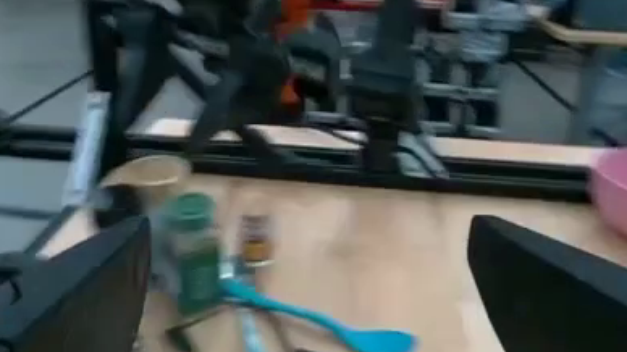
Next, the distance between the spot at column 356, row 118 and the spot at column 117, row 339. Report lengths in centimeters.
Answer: 60.4cm
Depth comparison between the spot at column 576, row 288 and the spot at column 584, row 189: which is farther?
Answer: the spot at column 584, row 189
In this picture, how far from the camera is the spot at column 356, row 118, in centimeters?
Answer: 67.6cm
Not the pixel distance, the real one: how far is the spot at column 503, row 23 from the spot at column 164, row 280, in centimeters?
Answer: 199.5cm
